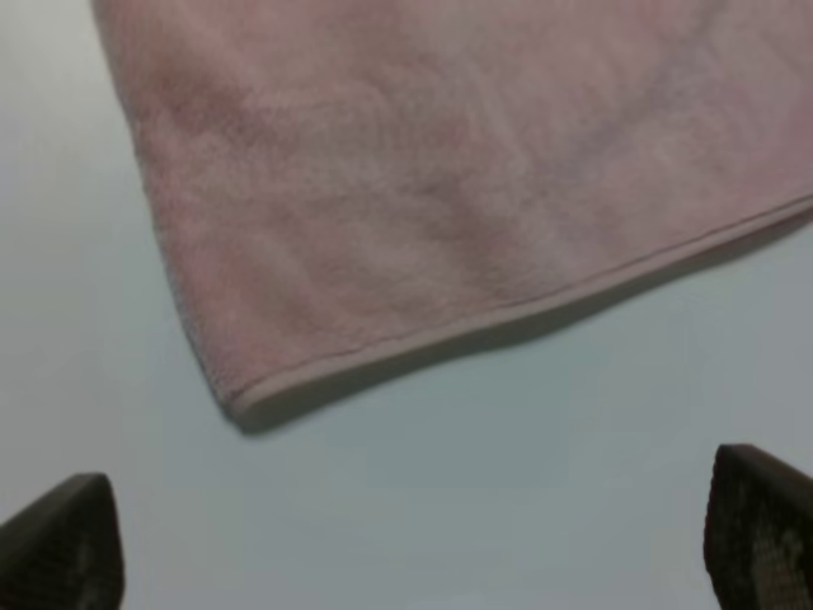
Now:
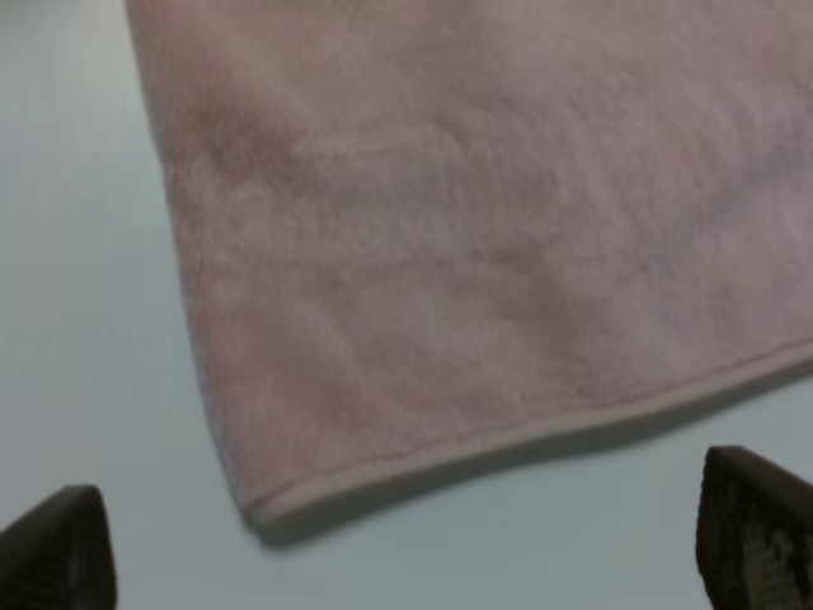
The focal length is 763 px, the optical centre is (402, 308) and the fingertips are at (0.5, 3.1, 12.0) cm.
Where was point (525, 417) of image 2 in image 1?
[452, 317]
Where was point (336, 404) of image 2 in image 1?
[295, 314]
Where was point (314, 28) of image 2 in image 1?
[254, 1]
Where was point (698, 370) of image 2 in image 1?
[590, 272]
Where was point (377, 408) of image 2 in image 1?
[329, 315]
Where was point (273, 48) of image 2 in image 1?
[220, 19]
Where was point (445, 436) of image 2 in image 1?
[387, 336]
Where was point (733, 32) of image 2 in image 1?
out of view
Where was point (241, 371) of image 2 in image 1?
[213, 290]
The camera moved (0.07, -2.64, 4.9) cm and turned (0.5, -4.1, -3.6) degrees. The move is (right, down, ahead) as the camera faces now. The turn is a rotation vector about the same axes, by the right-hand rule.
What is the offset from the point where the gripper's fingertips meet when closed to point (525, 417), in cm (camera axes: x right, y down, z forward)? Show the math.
Match in image 1: (452, 317)
Lens distortion: small
Corrected for the turn = (452, 317) rotated by (-0.5, 4.1, 3.6) degrees = (506, 329)
Shift in y = 329 - 417 = -88 px
Pixels from centre = 329 - 308 = 21 px
Depth = (focal length · move down - pixels from centre · move ahead) / shift = (763 · (-2.64) - 21 · 4.9) / (-88) = (-2014.32 - 102.9) / (-88) = -2117.22 / (-88) = 24.1 cm
Right of the camera = (x - centre x) · depth / focal length = (525 - 402) · 24.1 / 763 = 3.9 cm
Down from the camera = (y - centre y) · depth / focal length = (417 - 308) · 24.1 / 763 = 3.4 cm
From the fingertips = (right, down, depth) - fingertips = (3.9, 3.4, 24.1) - (0.5, 3.1, 12.0) = (3.4, 0.3, 12.1) cm
Would the fingertips close on that exact spot? no
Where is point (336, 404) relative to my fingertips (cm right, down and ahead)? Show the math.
Match in image 1: (295, 314)
Lens distortion: small
Corrected for the turn = (295, 314) rotated by (-0.5, 4.1, 3.6) degrees = (350, 316)
Shift in y = 316 - 404 = -88 px
Pixels from centre = 316 - 308 = 8 px
Depth = (focal length · move down - pixels from centre · move ahead) / shift = (763 · (-2.64) - 8 · 4.9) / (-88) = (-2014.32 - 39.2) / (-88) = -2053.52 / (-88) = 23.3 cm
Right of the camera = (x - centre x) · depth / focal length = (336 - 402) · 23.3 / 763 = -2.0 cm
Down from the camera = (y - centre y) · depth / focal length = (404 - 308) · 23.3 / 763 = 2.9 cm
From the fingertips = (right, down, depth) - fingertips = (-2.0, 2.9, 23.3) - (0.5, 3.1, 12.0) = (-2.5, -0.2, 11.3) cm
Would the fingertips close on that exact spot? no
